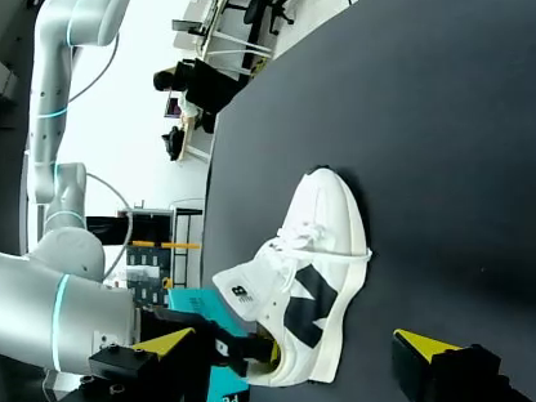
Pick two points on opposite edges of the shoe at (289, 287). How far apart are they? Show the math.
Actual span ≈ 15.4 cm
Edge pixels: (231, 308), (370, 259)
Apparent span = sqrt((370 - 231)^2 + (308 - 259)^2) = 147 px
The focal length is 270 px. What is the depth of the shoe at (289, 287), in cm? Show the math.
Distance from the camera = focal length * actual span / apparent span = 270 * 15.4 / 147 = 28.3 cm
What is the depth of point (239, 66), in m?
3.065
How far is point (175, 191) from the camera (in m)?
2.993
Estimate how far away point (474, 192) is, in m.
0.195
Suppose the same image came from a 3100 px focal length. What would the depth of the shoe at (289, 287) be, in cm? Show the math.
Distance from the camera = focal length * actual span / apparent span = 3100 * 15.4 / 147 = 324.8 cm
